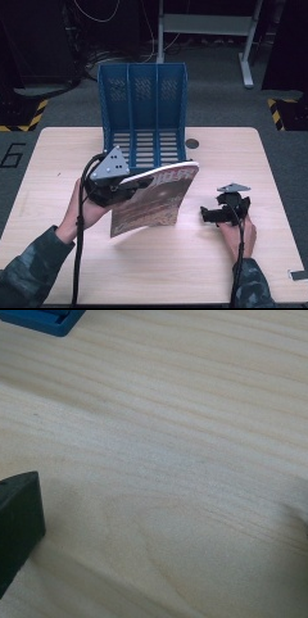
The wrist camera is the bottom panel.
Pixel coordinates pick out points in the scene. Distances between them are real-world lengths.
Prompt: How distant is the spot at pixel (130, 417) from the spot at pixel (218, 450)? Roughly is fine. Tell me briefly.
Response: My estimate is 4cm.

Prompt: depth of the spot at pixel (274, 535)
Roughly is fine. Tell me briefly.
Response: Maybe 10cm.

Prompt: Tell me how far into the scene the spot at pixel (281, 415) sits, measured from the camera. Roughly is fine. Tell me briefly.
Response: Maybe 12cm.

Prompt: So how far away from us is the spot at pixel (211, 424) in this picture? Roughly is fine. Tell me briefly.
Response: It's about 12cm away.

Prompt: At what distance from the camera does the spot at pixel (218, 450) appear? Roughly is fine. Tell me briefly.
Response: I'd say 11cm.

